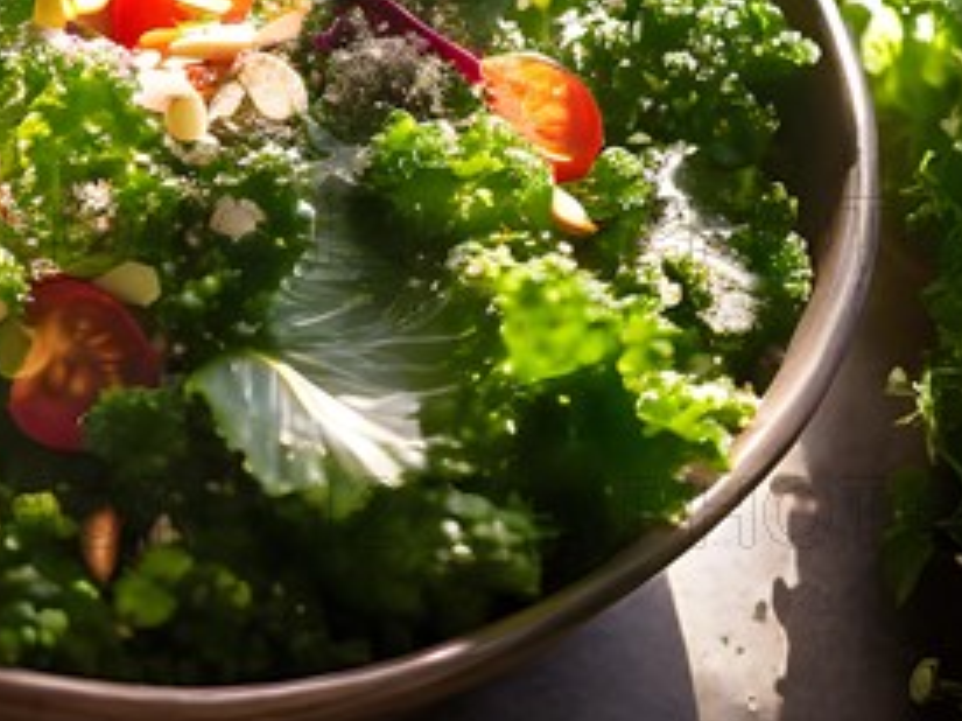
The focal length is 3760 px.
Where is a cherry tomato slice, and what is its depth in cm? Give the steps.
Position in the image: (75, 358)
Edge pixels: (40, 442), (106, 292)
Span in the image = sqrt((106 - 40)^2 + (442 - 292)^2) = 164 px
Physical span ≈ 3.5 cm
Distance = focal length * physical span / span in the image = 3760 * 3.5 / 164 = 80.2 cm
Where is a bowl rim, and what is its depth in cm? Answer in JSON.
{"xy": [141, 701], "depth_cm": 73.7}
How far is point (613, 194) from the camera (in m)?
0.83
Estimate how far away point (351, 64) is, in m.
0.83
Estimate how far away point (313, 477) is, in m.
0.76
